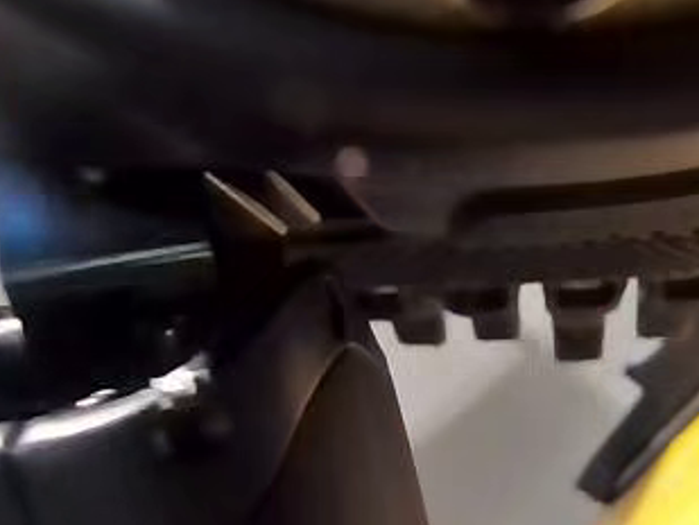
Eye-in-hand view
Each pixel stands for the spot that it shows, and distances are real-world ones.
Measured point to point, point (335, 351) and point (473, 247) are 0.017 m apart.
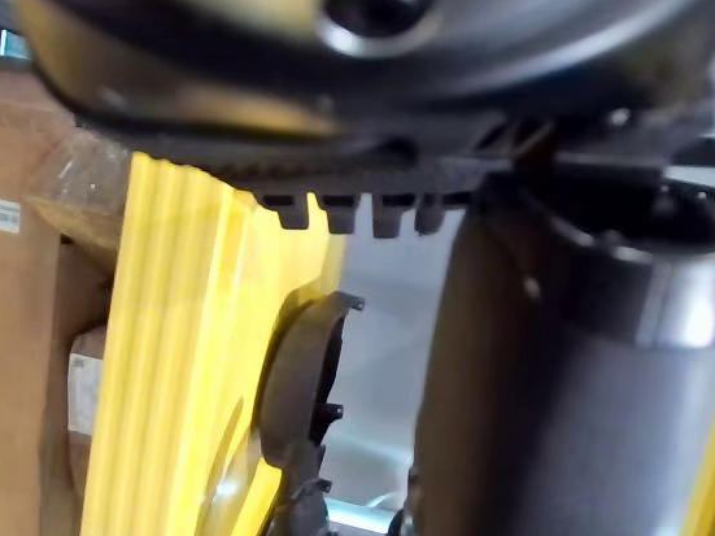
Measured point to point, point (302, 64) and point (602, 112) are 0.037 m apart.
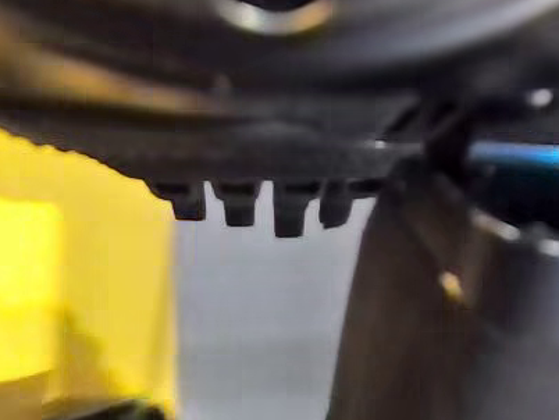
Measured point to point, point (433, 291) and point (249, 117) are 0.030 m apart.
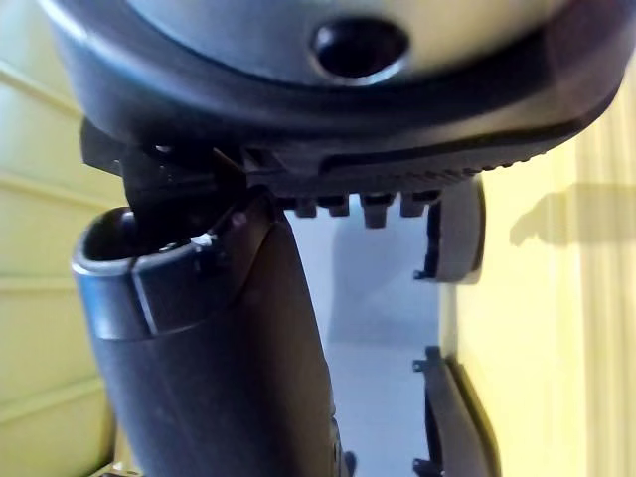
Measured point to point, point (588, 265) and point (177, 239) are 0.146 m apart.
